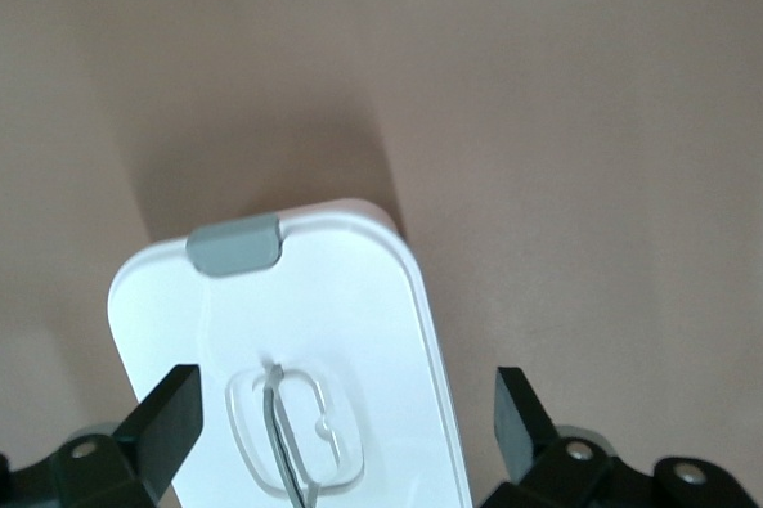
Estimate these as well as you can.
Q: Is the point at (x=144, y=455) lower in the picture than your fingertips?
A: Yes.
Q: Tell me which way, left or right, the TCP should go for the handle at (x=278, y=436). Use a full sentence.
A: To grasp the handle at (x=278, y=436), the jaws have to slide left.
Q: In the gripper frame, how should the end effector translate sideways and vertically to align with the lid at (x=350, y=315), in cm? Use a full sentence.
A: The alignment correction needed for the lid at (x=350, y=315) in the gripper's frame is 1 cm to the left and 3 cm down.
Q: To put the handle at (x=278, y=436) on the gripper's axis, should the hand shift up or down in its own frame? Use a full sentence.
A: For pointing at the handle at (x=278, y=436), the required vertical shift in the gripper's frame is down.
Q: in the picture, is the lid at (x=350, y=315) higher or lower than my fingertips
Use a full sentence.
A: The lid at (x=350, y=315) is higher in the picture.
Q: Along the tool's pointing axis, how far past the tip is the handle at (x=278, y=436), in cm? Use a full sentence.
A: The forward distance from the fingertips along the tool axis to the handle at (x=278, y=436) is 20 cm.
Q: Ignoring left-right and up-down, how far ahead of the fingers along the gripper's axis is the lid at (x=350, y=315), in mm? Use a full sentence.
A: The approach-axis offset between the TCP and the lid at (x=350, y=315) is 182 mm.
